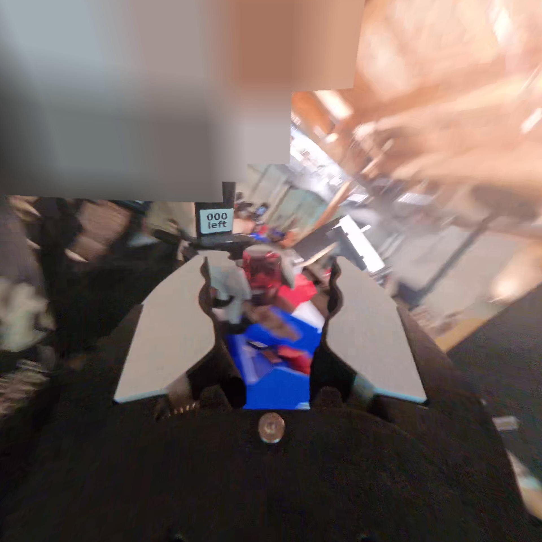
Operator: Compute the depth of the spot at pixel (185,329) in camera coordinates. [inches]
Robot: 3.1 inches
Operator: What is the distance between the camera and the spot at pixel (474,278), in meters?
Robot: 4.359 meters
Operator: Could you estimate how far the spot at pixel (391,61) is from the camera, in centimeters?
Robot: 294.5 centimeters
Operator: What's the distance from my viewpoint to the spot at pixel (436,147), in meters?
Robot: 3.869 meters
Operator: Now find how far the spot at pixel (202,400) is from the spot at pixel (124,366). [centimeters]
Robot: 2.7 centimeters
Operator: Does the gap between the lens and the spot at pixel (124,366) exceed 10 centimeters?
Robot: nope
